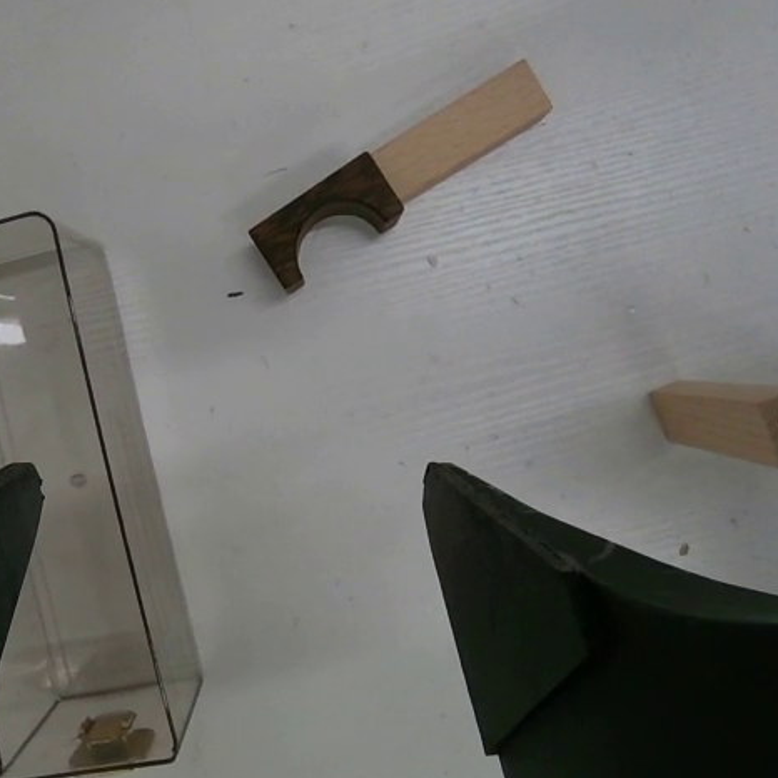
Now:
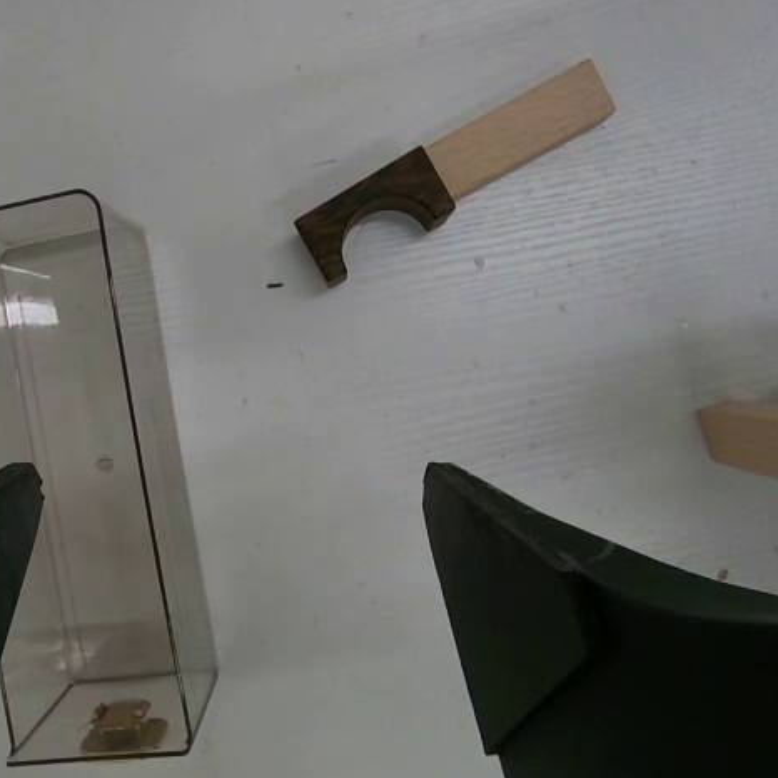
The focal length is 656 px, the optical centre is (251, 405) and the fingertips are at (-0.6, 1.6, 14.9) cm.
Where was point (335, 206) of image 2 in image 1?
[287, 214]
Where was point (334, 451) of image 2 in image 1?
[304, 454]
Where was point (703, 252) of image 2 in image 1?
[645, 240]
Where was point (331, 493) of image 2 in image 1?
[303, 495]
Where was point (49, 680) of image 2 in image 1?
[35, 698]
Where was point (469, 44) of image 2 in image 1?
[409, 50]
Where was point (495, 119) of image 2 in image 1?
[437, 121]
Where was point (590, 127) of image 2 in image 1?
[530, 125]
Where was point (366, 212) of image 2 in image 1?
[318, 219]
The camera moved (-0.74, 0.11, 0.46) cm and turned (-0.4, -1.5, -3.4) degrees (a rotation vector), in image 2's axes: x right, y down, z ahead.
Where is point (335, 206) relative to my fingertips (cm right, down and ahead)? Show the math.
Match in image 1: (287, 214)
Lens distortion: small
Corrected for the turn = (287, 214) rotated by (0.4, 1.5, 3.4) degrees = (316, 212)
Shift in x = 316 - 335 = -19 px
Pixels from centre = 316 - 251 = 65 px
Depth = (focal length × move right - pixels from centre × move ahead) / shift = (656 × (-0.74) - 65 × 0.46) / (-19) = (-485.44 - 29.9) / (-19) = -515.34 / (-19) = 27.1 cm
Right of the camera = (x - centre x) × depth / focal length = (335 - 251) × 27.1 / 656 = 3.5 cm
Down from the camera = (y - centre y) × depth / focal length = (206 - 405) × 27.1 / 656 = -8.2 cm
Offset = (right, down, depth) - fingertips = (3.5, -8.2, 27.1) - (-0.6, 1.6, 14.9) = (4.1, -9.8, 12.2) cm
Is that point where the fingertips would close? no
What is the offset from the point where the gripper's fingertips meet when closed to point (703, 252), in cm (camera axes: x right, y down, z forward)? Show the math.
Match in image 1: (645, 240)
Lens distortion: small
Corrected for the turn = (645, 240) rotated by (0.4, 1.5, 3.4) degrees = (679, 257)
Shift in x = 679 - 703 = -24 px
Pixels from centre = 679 - 251 = 428 px
Depth = (focal length × move right - pixels from centre × move ahead) / shift = (656 × (-0.74) - 428 × 0.46) / (-24) = (-485.44 - 196.88) / (-24) = -682.32 / (-24) = 28.4 cm
Right of the camera ≈ 19.9 cm
Down from the camera ≈ -6.7 cm
Offset = (right, down, depth) - fingertips = (19.9, -6.7, 28.4) - (-0.6, 1.6, 14.9) = (20.5, -8.3, 13.5) cm
Is that point where the fingertips would close? no
